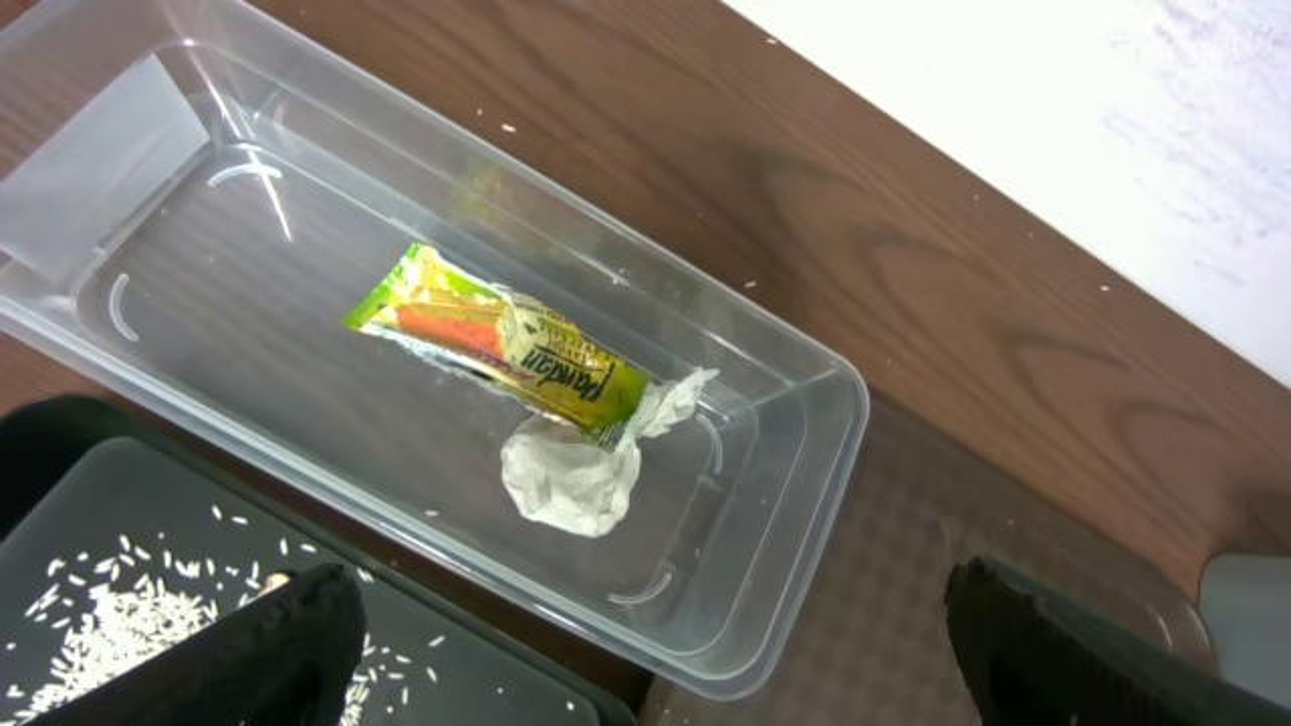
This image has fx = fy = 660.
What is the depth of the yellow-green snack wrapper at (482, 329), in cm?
31.2
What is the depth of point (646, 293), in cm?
27.5
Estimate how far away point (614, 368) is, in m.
0.297
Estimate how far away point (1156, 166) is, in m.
0.388
